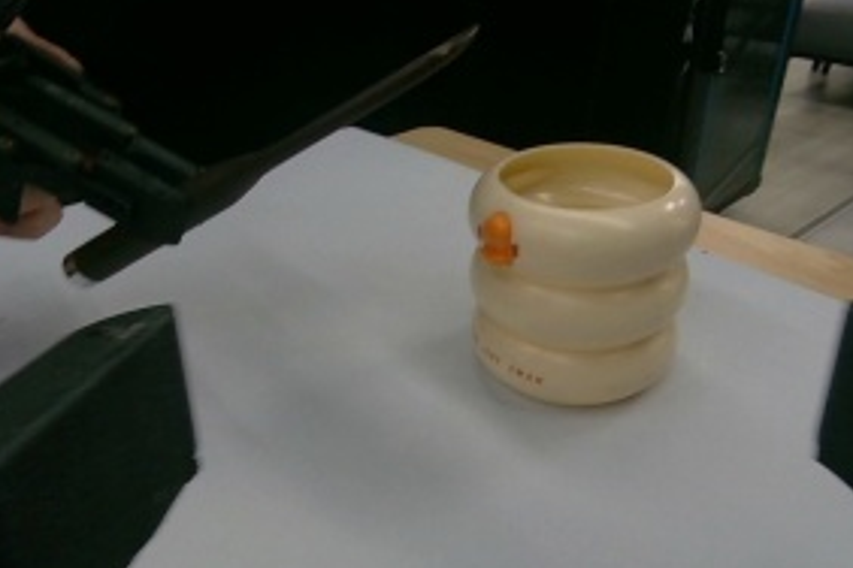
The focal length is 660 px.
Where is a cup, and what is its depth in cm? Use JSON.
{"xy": [582, 282], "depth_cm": 27.1}
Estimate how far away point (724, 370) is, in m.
0.337
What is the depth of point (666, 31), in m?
1.406
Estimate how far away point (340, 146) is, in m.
0.632
